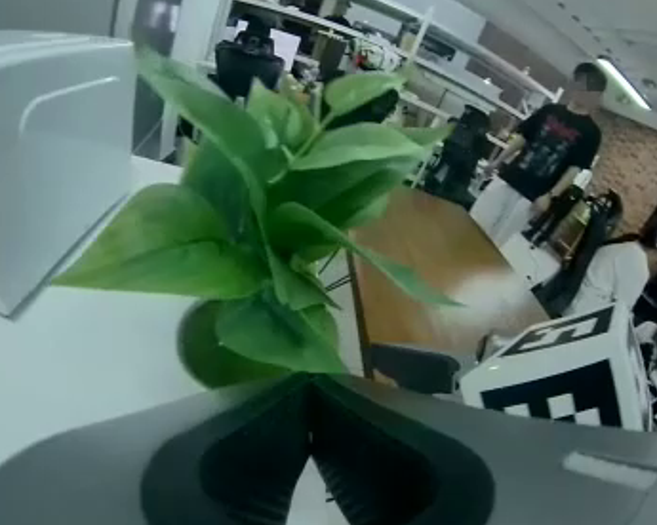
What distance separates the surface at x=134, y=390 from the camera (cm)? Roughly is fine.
~24 centimetres

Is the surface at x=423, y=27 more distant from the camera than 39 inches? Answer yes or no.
yes

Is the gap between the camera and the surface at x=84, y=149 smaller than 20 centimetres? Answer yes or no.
no

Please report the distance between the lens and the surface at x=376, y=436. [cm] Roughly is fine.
~7 centimetres

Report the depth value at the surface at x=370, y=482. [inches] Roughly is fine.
~3 inches

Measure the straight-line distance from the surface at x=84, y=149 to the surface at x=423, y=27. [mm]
~3299 millimetres

